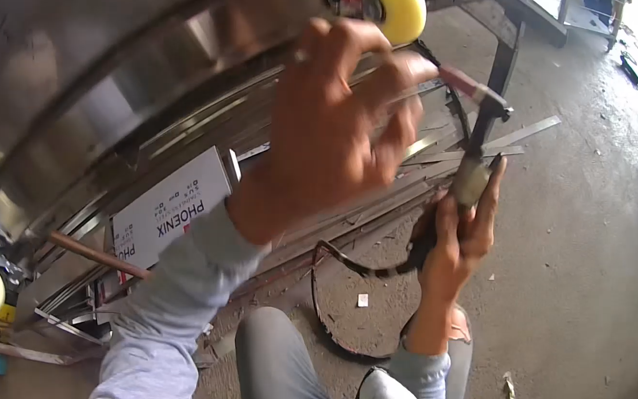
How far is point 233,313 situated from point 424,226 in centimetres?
81.6

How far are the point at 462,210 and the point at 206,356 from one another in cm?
90.7

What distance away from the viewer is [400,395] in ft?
0.67

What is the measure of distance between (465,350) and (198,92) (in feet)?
2.00

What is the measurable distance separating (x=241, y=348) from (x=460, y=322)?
457 mm

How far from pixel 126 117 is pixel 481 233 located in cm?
41.4

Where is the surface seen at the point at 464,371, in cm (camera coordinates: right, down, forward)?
(29.8, 32.7, 45.9)

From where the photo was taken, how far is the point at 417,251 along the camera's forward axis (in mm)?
348

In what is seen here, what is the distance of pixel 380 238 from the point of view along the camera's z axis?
93.7 centimetres

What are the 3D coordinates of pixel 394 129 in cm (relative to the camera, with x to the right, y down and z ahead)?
(5.5, -5.0, 20.5)

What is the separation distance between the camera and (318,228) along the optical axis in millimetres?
991

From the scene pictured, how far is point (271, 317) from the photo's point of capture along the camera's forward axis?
0.59 meters

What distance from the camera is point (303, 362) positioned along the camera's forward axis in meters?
0.55

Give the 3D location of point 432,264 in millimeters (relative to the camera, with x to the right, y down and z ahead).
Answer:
(122, 67, 295)

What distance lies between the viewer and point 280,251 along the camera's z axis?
0.97 metres

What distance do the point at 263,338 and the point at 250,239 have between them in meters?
0.41

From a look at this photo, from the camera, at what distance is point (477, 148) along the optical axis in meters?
0.28

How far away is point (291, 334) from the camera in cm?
58.4
